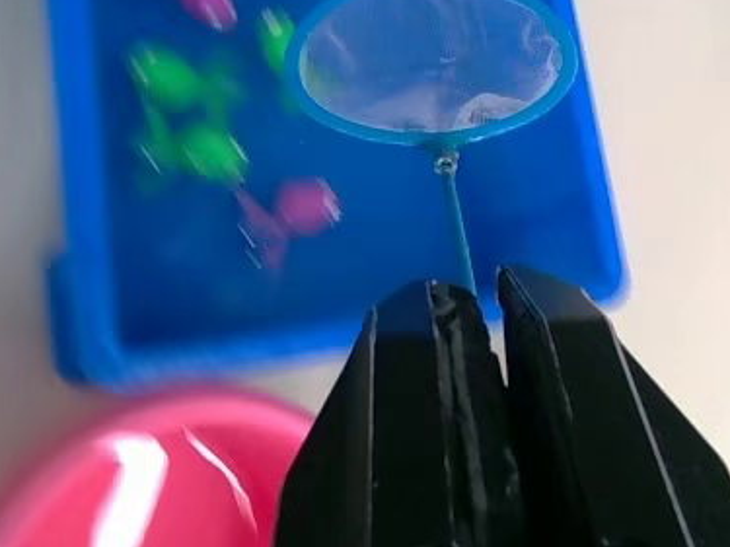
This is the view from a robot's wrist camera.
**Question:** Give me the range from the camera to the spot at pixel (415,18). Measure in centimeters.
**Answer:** About 19.3 centimeters.

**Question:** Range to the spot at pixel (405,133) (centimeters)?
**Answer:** Roughly 19.2 centimeters.

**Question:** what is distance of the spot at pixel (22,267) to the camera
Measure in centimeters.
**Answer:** 23.8 centimeters.

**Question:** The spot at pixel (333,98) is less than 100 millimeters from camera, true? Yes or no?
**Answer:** No.

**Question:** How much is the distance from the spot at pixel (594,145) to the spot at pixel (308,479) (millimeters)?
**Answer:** Somewhere around 226 millimeters.

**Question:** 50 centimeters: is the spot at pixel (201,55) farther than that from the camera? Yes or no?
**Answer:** No.

